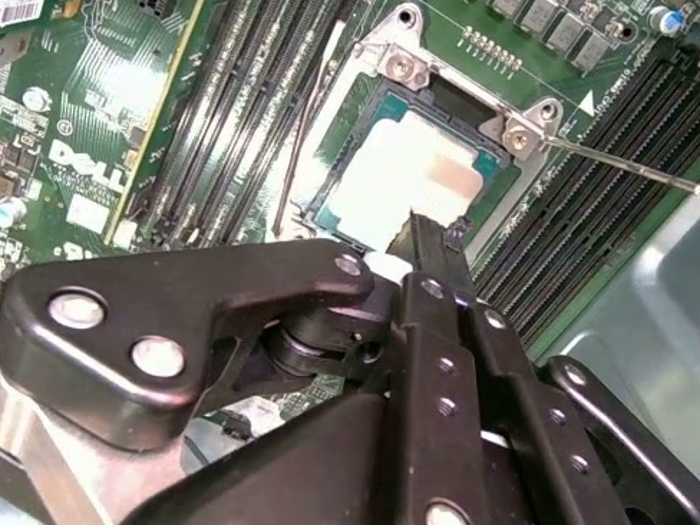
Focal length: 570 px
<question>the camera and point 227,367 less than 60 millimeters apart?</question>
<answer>Nope.</answer>
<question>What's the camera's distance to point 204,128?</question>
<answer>194 millimeters.</answer>
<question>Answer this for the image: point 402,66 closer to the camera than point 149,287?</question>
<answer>Nope.</answer>
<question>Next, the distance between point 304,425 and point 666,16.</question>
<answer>165 millimeters.</answer>
